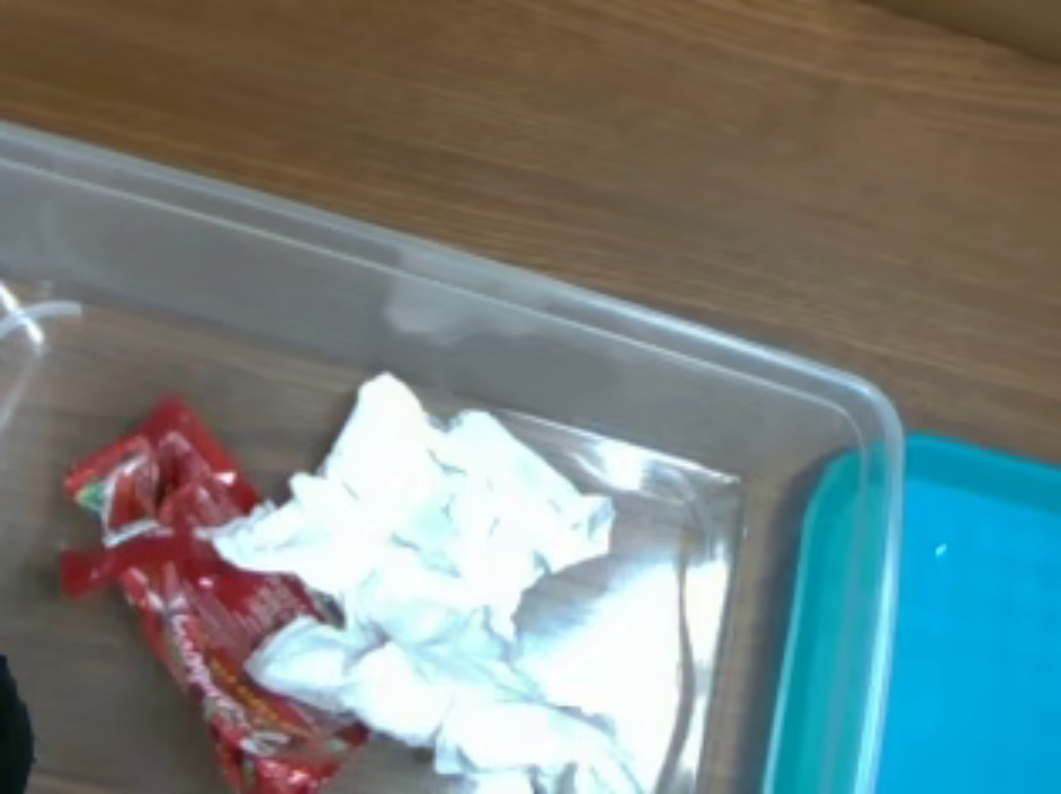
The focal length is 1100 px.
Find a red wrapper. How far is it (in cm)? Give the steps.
Pixel: (197, 626)
Edge pixels: (95, 453), (334, 773)
Size in pixels = sqrt((334 - 95)^2 + (773 - 453)^2) = 399 px
True size: about 12.5 cm
Depth = focal length * true size / size in pixels = 1100 * 12.5 / 399 = 34.5 cm
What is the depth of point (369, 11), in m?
0.46
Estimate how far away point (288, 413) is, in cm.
39.4
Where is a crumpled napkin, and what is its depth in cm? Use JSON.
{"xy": [447, 572], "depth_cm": 37.1}
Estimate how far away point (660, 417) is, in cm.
38.3
